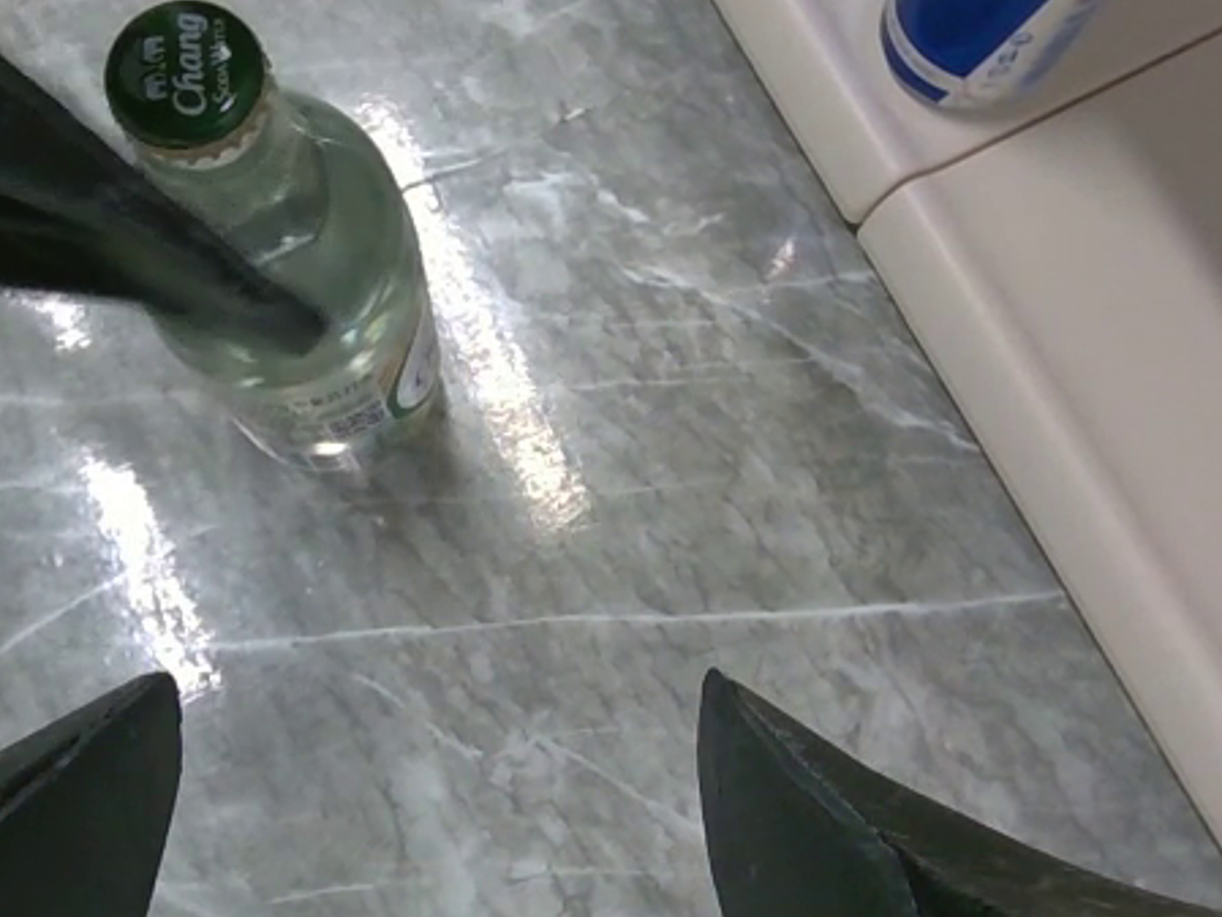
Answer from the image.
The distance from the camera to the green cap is 0.175 meters.
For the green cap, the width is 0.026 meters.
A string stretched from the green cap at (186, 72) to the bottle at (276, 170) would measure 0.023 meters.
